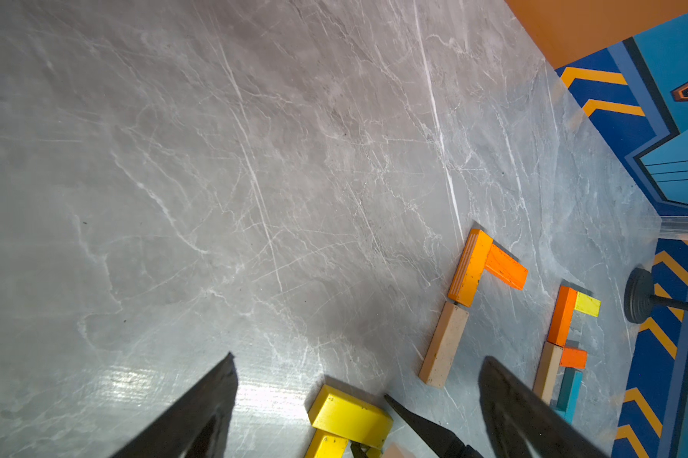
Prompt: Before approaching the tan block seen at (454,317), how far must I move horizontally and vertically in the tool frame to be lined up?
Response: Right by 110 millimetres / down by 137 millimetres

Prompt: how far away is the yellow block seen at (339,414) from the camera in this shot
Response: 239 millimetres

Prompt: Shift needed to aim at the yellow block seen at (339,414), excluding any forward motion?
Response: Left by 20 millimetres / down by 165 millimetres

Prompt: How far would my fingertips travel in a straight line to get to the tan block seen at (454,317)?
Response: 238 millimetres

